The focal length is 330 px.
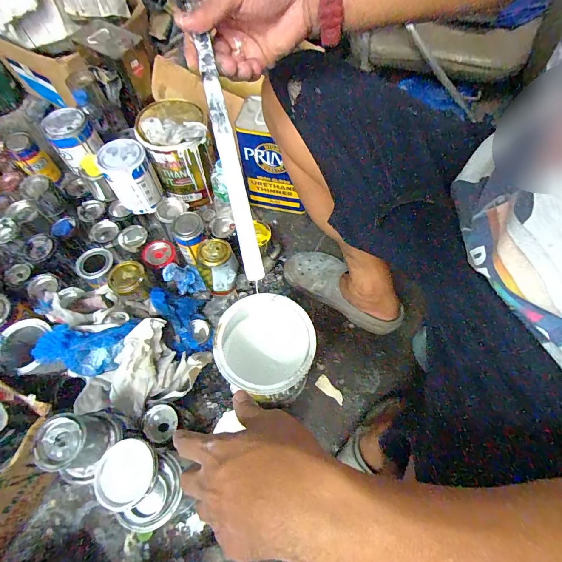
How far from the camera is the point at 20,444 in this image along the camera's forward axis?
0.505 metres

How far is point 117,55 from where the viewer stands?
2.663 feet

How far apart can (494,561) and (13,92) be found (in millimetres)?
1482

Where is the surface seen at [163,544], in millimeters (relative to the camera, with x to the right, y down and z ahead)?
(-206, 460, 576)

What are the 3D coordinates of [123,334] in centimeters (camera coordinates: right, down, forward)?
(-29.9, 10.2, 62.3)

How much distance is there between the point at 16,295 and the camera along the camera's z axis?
0.706 meters

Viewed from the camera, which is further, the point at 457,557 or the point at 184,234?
the point at 184,234

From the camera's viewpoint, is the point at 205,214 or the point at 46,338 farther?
the point at 205,214

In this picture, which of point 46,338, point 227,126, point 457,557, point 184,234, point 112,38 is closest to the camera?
point 457,557

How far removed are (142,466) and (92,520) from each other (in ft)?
0.676

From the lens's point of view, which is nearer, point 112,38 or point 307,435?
point 307,435

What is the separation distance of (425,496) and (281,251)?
0.676 meters

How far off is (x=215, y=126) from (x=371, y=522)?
333 millimetres

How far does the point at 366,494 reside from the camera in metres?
0.189

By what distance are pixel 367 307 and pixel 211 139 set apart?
1.667 ft

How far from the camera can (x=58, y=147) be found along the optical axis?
756mm

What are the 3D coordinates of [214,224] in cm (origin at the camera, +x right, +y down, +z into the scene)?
(-16.0, -13.5, 79.3)

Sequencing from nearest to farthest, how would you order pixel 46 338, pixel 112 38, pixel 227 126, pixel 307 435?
pixel 307 435, pixel 227 126, pixel 46 338, pixel 112 38

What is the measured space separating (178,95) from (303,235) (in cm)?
52.7

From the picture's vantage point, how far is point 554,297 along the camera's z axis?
0.252 metres

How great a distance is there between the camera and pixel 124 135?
0.932 metres

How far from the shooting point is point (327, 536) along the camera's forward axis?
18.5 cm

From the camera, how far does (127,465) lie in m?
0.510
